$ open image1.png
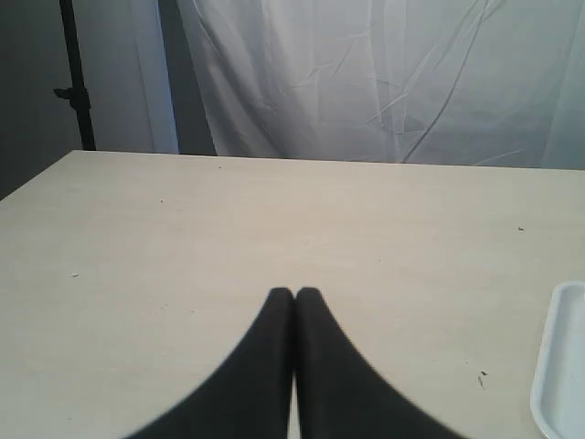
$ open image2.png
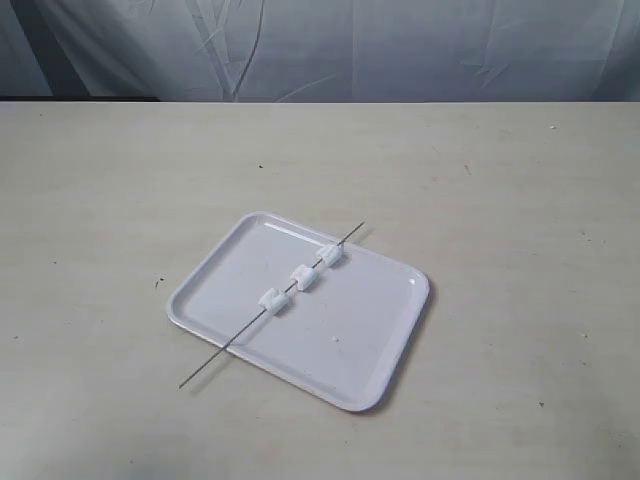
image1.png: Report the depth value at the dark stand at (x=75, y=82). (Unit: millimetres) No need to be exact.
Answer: 792 mm.
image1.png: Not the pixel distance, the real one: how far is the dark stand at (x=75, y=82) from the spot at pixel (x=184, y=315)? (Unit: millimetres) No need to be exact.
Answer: 582 mm.
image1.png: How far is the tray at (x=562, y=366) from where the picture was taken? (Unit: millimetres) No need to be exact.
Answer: 333 mm.
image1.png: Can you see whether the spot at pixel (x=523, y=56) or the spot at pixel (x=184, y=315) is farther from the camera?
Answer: The spot at pixel (x=523, y=56).
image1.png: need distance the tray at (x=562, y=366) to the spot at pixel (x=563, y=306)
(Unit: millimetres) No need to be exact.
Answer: 72 mm.
